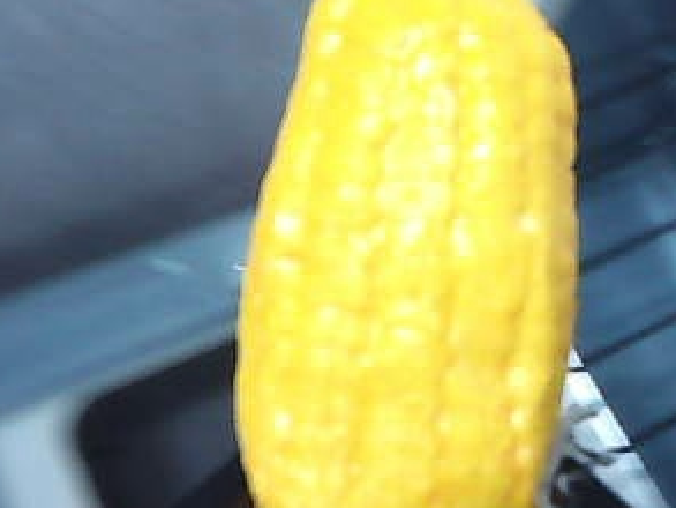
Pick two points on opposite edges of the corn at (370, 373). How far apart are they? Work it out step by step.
True span: about 3.3 cm
Edges: (239, 367), (561, 384)
Apparent span = sqrt((561 - 239)^2 + (384 - 367)^2) = 322 px
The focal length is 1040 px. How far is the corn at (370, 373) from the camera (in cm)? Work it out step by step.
Distance from the camera = focal length * true span / apparent span = 1040 * 3.3 / 322 = 10.7 cm
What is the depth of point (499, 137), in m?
0.103
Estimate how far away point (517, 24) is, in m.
0.108
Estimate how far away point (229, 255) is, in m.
0.309
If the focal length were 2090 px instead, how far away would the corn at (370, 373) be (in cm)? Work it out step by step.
Distance from the camera = focal length * true span / apparent span = 2090 * 3.3 / 322 = 21.4 cm
